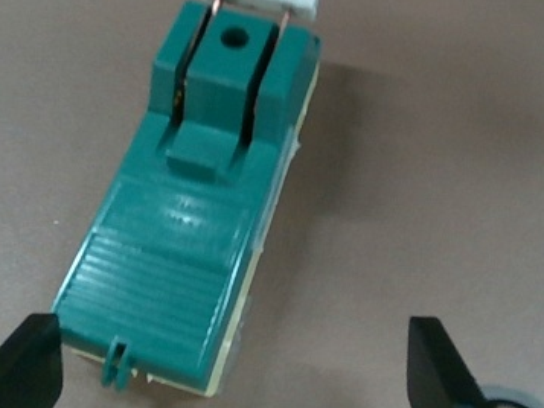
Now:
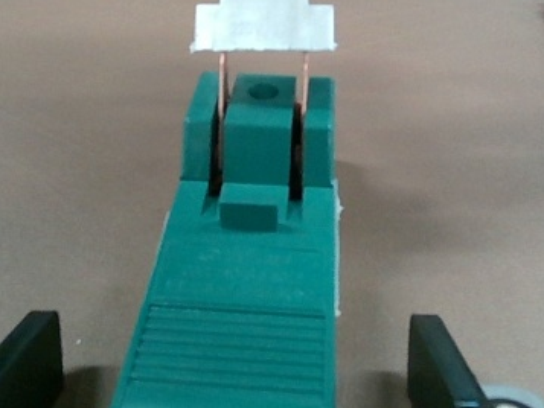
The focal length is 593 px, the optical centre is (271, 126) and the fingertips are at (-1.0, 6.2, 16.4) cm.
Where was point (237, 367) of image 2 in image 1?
[145, 303]
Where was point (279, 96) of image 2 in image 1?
[249, 45]
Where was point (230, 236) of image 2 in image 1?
[173, 180]
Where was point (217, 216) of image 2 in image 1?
[165, 161]
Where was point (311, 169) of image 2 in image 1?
[262, 124]
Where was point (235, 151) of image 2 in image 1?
[194, 97]
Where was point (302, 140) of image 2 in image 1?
[257, 97]
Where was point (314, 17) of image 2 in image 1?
out of view
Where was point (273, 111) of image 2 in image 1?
[235, 65]
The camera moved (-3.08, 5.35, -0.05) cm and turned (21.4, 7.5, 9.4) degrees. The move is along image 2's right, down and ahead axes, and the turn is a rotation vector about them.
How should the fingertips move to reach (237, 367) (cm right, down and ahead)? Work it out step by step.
Same point in image 1: (145, 303)
Lens distortion: small
Without the rotation = (145, 303) rotated by (-21.4, -7.5, -9.4) degrees = (82, 637)
Shift in y = 637 − 367 = 270 px
Pixels from centre = 637 − 126 = 511 px
Depth = (focal length × move down − pixels from centre × move ahead) / shift = (593 × 5.35 − 511 × (-0.05)) / 270 = (3172.55 − (-25.55)) / 270 = 3198.1 / 270 = 11.8 cm
Right of the camera = (x − centre x) × depth / focal length = (237 − 271) × 11.8 / 593 = -0.7 cm
Down from the camera = (y − centre y) × depth / focal length = (367 − 126) × 11.8 / 593 = 4.8 cm
From the fingertips = (right, down, depth) − fingertips = (-0.7, 4.8, 11.8) − (-1.0, 6.2, 16.4) = (0.3, -1.4, -4.6) cm
If I closed now, would that point be between the fingertips? maybe
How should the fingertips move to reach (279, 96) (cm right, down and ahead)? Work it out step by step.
Same point in image 1: (249, 45)
Lens distortion: small
Without the rotation = (249, 45) rotated by (-21.4, -7.5, -9.4) degrees = (174, 281)
Shift in y = 281 − 96 = 185 px
Pixels from centre = 281 − 126 = 155 px
Depth = (focal length × move down − pixels from centre × move ahead) / shift = (593 × 5.35 − 155 × (-0.05)) / 185 = (3172.55 − (-7.75)) / 185 = 3180.3 / 185 = 17.2 cm
Right of the camera = (x − centre x) × depth / focal length = (279 − 271) × 17.2 / 593 = 0.2 cm
Down from the camera = (y − centre y) × depth / focal length = (96 − 126) × 17.2 / 593 = -0.9 cm
From the fingertips = (right, down, depth) − fingertips = (0.2, -0.9, 17.2) − (-1.0, 6.2, 16.4) = (1.2, -7.1, 0.8) cm
If I closed now, would that point be between the fingertips? no
